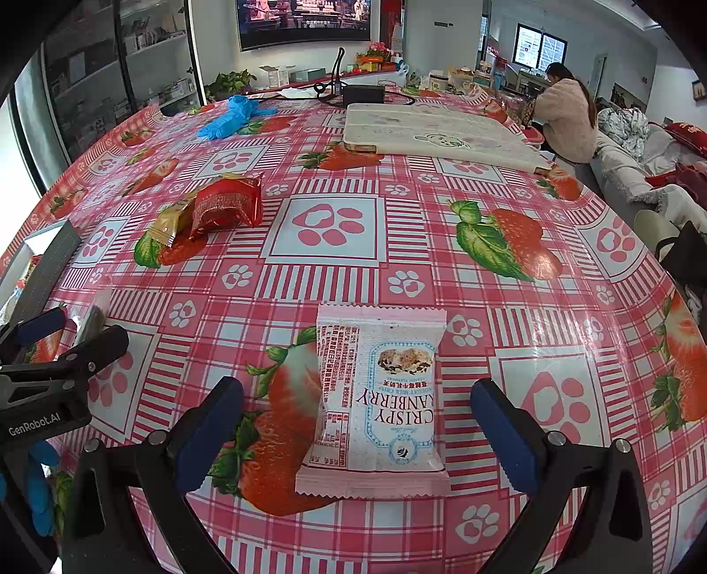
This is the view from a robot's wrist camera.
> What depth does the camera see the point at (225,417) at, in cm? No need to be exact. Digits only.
9
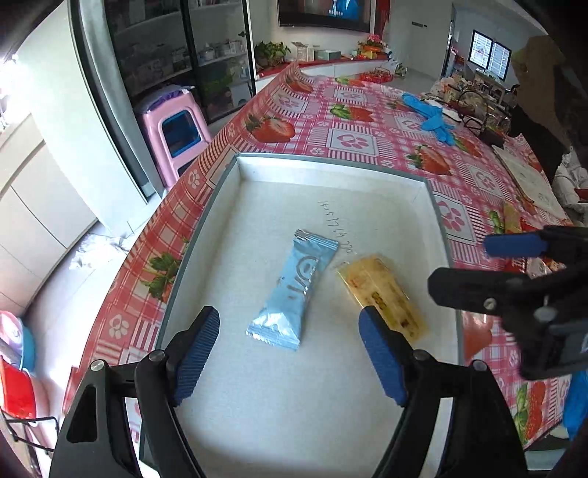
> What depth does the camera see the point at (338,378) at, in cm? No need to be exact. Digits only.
14
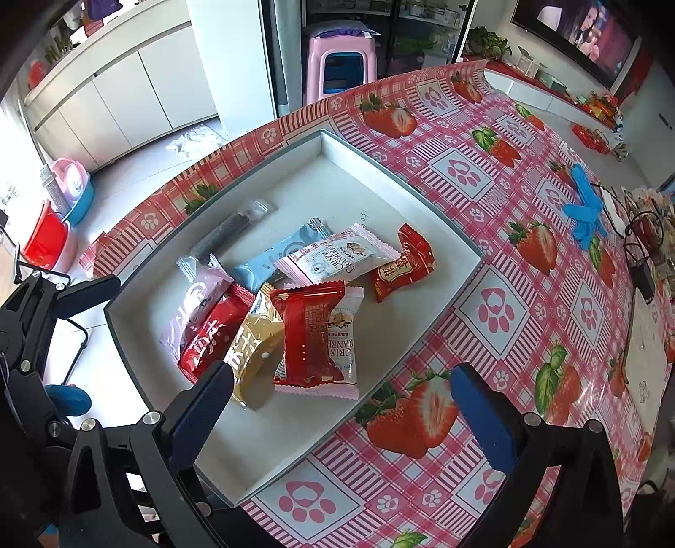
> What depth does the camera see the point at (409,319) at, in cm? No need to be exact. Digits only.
21
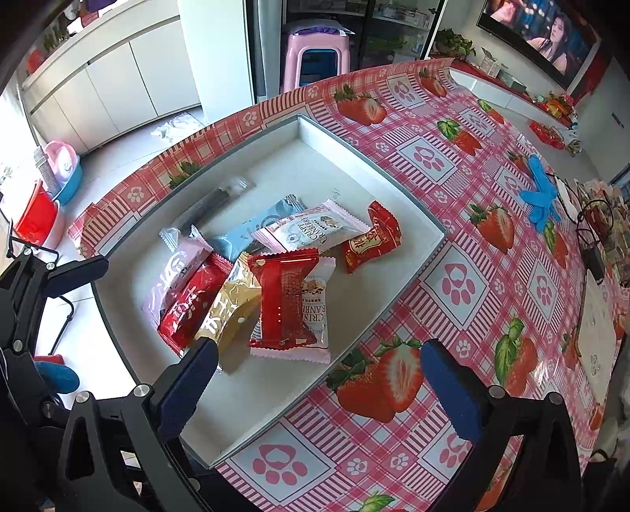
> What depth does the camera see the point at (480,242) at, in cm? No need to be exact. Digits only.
24
